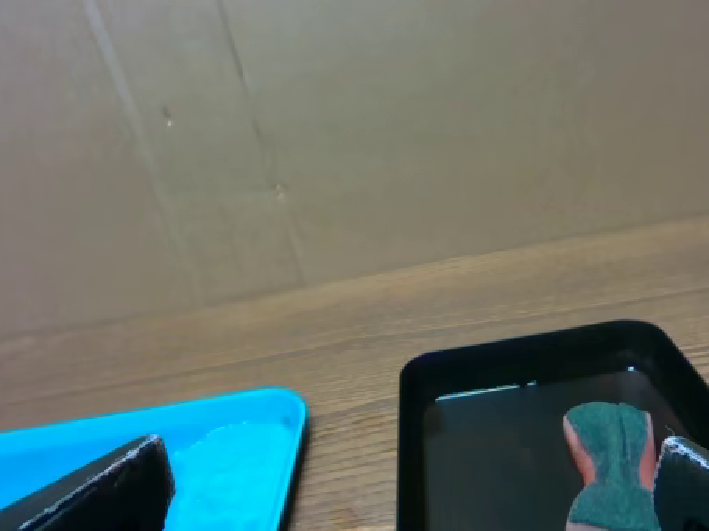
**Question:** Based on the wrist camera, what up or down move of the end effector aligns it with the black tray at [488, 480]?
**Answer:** 16.9 centimetres down

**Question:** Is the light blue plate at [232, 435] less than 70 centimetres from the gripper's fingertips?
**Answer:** yes

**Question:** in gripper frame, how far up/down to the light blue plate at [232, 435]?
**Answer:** 21.0 centimetres down

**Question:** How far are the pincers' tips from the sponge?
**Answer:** 19.4 centimetres

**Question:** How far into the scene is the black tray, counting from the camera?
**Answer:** 30.8 centimetres

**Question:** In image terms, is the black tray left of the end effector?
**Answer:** no

